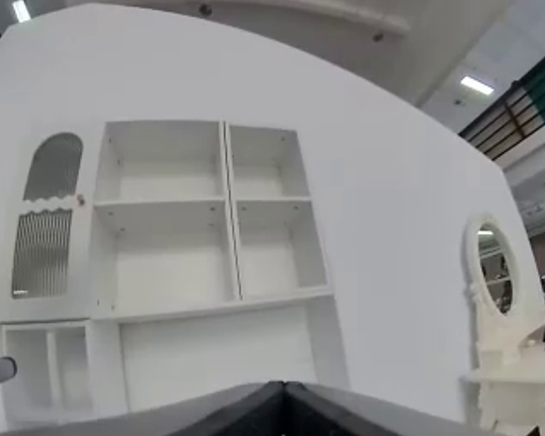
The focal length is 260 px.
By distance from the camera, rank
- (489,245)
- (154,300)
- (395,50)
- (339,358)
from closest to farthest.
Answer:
(339,358), (154,300), (489,245), (395,50)

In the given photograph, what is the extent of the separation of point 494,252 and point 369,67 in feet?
15.244

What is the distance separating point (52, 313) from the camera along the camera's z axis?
0.522 metres

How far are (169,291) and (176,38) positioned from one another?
1.538 metres

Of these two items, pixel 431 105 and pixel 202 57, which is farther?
pixel 431 105

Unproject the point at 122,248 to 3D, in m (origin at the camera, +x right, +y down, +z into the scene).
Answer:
(-0.553, 0.099, 0.877)

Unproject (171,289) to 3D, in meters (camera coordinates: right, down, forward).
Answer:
(-0.361, 0.247, 0.863)

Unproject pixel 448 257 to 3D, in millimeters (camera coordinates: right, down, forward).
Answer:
(950, 188, 1206)

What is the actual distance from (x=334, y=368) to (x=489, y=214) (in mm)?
1425

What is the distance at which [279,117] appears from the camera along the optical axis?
130.5 cm

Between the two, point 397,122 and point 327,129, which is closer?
point 327,129

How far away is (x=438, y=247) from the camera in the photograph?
1.212 meters

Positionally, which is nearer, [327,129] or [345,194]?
[345,194]

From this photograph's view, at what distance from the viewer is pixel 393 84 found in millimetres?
4735

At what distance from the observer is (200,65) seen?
1.369 meters

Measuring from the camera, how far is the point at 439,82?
155.31 inches

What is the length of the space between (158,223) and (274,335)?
58.7 cm

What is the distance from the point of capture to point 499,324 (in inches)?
40.99

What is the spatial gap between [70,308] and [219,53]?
60.12 inches

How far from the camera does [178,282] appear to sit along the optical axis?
2.884 feet

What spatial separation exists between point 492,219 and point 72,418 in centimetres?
217.4

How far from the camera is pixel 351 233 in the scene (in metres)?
1.104

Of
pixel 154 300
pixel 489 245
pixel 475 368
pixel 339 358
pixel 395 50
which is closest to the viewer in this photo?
pixel 339 358
